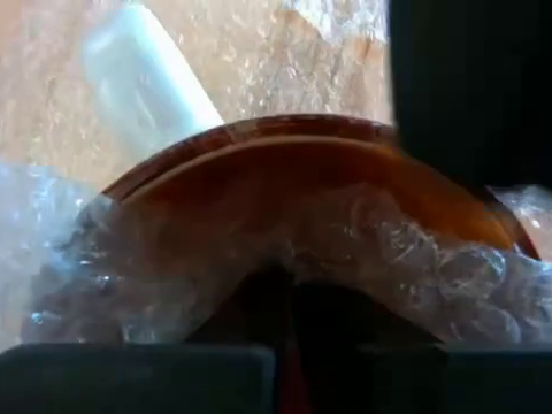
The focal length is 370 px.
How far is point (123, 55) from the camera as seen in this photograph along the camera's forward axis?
0.156m

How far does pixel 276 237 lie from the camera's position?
0.376 ft

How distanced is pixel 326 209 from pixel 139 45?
109mm

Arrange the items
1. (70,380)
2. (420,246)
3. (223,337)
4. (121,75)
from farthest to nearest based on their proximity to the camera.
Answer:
1. (121,75)
2. (420,246)
3. (223,337)
4. (70,380)

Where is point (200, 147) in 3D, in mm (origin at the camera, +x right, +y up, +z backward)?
(-21, 16, -101)

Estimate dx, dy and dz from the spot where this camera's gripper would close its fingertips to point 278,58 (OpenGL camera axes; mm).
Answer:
(-5, 87, -61)

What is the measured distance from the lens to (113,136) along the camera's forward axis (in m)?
0.160

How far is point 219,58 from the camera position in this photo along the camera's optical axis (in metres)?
0.168

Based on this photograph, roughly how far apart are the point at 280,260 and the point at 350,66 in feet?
0.380

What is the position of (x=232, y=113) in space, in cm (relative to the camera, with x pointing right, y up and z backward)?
(-1.9, 4.2, -16.6)

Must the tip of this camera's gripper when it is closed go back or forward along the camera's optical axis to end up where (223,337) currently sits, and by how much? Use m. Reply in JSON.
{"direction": "back", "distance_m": 0.051}

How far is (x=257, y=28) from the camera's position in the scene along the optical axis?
171 millimetres

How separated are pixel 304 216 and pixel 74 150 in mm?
110

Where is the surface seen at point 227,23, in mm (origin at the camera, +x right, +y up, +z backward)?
(-22, 84, -169)

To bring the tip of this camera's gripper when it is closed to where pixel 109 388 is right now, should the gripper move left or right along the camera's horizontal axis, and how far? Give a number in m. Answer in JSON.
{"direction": "left", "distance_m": 0.023}

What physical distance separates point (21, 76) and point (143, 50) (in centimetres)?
5.7

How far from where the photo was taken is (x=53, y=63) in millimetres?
161

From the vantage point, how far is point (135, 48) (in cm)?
15.6

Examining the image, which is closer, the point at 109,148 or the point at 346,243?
the point at 346,243

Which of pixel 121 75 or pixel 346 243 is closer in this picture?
pixel 346 243

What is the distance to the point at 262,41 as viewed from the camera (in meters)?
0.171

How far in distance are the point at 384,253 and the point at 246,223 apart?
1.70 inches

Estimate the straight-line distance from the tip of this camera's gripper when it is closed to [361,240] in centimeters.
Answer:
2.2

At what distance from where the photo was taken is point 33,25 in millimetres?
161

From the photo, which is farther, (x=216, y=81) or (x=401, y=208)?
(x=216, y=81)

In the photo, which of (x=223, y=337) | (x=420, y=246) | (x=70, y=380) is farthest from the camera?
(x=420, y=246)
